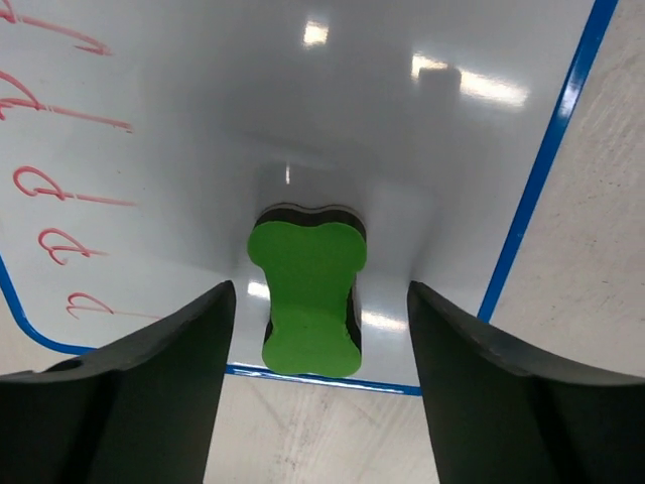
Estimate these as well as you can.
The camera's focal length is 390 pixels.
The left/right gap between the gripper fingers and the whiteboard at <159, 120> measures 5.5 cm left.
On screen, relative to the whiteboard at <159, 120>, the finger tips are lower.
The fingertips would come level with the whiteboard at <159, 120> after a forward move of 3.7 cm.
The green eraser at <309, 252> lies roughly 2.2 cm from the fingertips.
